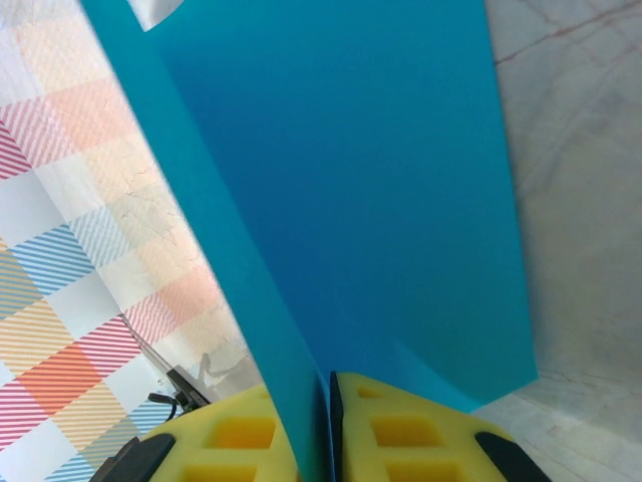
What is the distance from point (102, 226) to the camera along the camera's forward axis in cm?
35.2

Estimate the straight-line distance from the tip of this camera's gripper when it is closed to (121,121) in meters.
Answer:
0.153

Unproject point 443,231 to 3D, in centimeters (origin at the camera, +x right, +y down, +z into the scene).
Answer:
(2.3, -0.2, 7.2)

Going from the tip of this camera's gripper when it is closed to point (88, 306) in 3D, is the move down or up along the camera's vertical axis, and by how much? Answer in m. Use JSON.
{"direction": "down", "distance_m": 0.069}

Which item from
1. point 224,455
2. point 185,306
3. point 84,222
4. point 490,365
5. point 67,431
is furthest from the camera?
point 67,431

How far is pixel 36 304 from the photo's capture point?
58.3cm

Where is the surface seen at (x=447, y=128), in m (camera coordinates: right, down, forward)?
(0.021, -0.018, 0.063)

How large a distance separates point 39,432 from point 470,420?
75.4 cm

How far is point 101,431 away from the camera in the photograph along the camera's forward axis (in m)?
0.668

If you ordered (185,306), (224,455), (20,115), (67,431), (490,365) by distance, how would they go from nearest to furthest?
(224,455), (490,365), (185,306), (20,115), (67,431)

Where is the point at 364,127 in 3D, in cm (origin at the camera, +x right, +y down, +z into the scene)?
(0.8, -2.0, 6.8)

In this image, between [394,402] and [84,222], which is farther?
[84,222]

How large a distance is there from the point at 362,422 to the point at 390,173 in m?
0.043

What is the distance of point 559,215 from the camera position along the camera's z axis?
60 millimetres

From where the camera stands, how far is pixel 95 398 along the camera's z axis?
656mm

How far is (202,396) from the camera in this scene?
444mm

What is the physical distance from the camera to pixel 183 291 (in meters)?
0.258

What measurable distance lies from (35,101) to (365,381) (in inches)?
12.99

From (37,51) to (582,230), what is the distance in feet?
0.900

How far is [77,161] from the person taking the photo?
290mm

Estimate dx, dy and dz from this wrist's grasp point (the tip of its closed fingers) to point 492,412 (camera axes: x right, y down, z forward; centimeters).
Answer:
(4.1, 0.6, 0.3)

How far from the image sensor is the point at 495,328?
0.252 ft

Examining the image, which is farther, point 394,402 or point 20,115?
point 20,115

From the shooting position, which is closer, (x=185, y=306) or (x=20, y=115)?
(x=185, y=306)

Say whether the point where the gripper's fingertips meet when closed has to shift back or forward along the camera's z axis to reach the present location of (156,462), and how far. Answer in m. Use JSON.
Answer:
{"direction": "back", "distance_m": 0.037}

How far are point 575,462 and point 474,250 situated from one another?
0.181 feet
